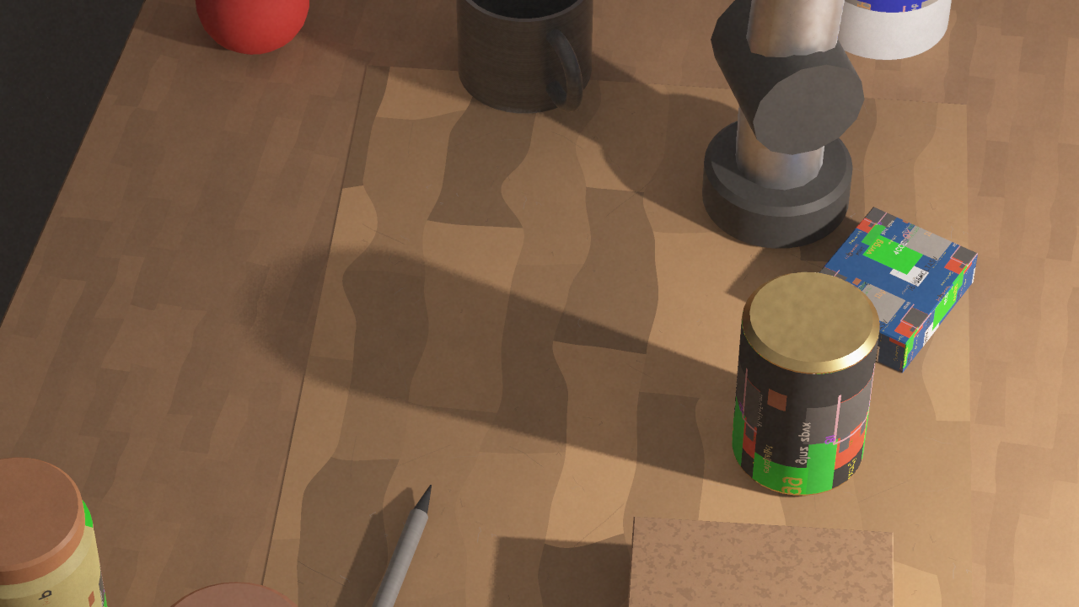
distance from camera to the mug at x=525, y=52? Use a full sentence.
The image puts the mug at x=525, y=52 at a depth of 1.77 meters.
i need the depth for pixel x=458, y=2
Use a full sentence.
Pixel x=458, y=2 lies at roughly 1.78 meters from the camera.
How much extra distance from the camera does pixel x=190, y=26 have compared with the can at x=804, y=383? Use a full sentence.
The depth of pixel x=190, y=26 exceeds that of the can at x=804, y=383 by 0.34 meters.
